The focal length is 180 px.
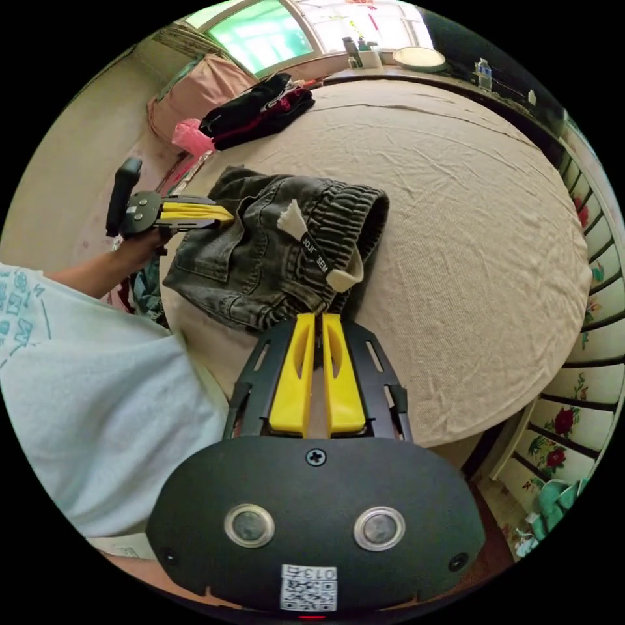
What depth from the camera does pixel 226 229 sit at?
243 mm

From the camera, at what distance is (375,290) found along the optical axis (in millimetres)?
197

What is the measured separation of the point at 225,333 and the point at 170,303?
0.716 feet

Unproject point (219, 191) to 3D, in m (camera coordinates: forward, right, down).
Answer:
(0.265, -0.175, -0.236)

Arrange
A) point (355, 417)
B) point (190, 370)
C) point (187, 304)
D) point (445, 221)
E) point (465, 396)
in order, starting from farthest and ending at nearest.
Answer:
point (187, 304) → point (190, 370) → point (445, 221) → point (465, 396) → point (355, 417)

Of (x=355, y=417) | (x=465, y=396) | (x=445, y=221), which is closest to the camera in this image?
(x=355, y=417)

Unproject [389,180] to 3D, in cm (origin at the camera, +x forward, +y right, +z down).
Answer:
(21.5, 11.5, -20.8)

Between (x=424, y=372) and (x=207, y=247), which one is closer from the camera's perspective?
(x=424, y=372)

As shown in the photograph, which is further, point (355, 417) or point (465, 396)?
point (465, 396)

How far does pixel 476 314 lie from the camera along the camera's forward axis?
15.1cm

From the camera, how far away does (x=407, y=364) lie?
0.171 meters

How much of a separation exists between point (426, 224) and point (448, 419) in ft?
0.754

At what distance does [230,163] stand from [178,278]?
0.431 metres

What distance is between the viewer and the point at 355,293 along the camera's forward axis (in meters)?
0.204

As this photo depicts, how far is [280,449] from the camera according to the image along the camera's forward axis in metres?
0.047

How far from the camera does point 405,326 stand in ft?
0.587

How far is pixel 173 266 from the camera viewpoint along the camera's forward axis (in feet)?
0.848

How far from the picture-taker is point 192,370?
0.244 meters

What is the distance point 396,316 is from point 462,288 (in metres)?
0.087

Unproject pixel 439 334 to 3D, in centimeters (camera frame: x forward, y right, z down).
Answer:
(16.4, 13.2, 1.7)

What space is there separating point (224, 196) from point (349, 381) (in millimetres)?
357

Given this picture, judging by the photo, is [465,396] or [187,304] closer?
[465,396]

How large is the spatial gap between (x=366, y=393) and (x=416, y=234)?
20.8 cm
